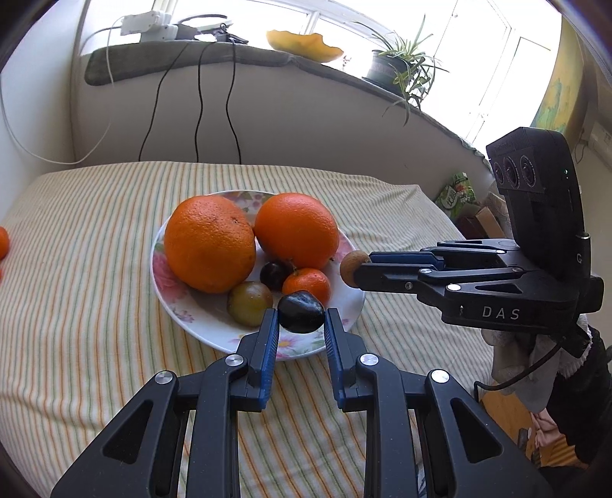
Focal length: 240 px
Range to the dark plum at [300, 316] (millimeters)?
Its depth is about 116 mm.
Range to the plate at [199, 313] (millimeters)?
Its depth is about 143 mm.
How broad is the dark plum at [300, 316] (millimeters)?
Something like 24 mm.
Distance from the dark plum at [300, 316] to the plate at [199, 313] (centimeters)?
About 7.3 cm apart.
